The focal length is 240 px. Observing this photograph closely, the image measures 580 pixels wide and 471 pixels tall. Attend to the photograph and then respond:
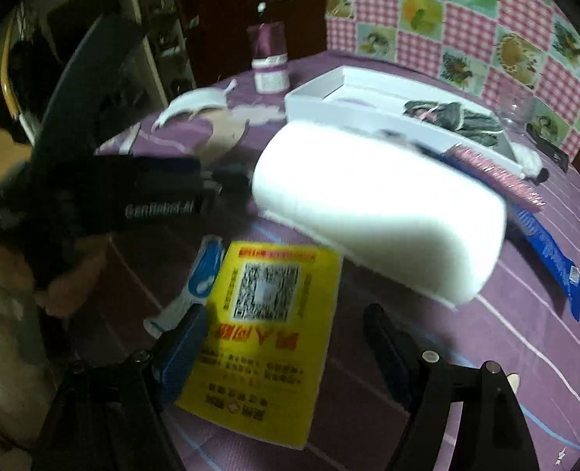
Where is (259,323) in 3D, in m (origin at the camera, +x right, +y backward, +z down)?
(-0.013, -0.102, 0.039)

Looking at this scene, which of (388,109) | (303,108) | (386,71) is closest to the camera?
(303,108)

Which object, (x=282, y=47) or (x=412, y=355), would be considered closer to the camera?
(x=412, y=355)

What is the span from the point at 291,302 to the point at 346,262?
5.2 centimetres

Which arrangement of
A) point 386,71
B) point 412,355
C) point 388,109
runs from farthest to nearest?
point 386,71, point 388,109, point 412,355

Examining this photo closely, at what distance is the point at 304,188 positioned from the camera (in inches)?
4.96

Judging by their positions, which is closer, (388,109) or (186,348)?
(186,348)

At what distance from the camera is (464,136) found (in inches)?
7.37

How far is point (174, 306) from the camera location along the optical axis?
0.129m

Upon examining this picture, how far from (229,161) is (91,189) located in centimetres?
16.8

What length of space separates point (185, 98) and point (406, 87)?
0.389m

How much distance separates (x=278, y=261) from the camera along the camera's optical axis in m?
0.121

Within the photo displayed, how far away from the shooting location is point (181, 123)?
0.316m

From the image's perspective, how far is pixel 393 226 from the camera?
106 mm

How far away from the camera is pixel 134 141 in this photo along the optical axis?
31.4 centimetres

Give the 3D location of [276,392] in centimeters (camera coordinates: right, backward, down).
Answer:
(-0.5, -8.2, 6.3)

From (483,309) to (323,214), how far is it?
121 millimetres

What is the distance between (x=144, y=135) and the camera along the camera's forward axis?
0.320 m

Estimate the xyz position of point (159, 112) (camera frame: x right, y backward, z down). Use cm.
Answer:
(-25.9, -38.5, -24.8)

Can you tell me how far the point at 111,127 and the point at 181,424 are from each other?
3.429m

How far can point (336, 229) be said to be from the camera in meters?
0.127

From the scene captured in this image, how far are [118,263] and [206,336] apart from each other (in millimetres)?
120

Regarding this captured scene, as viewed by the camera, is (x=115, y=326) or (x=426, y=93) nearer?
(x=115, y=326)
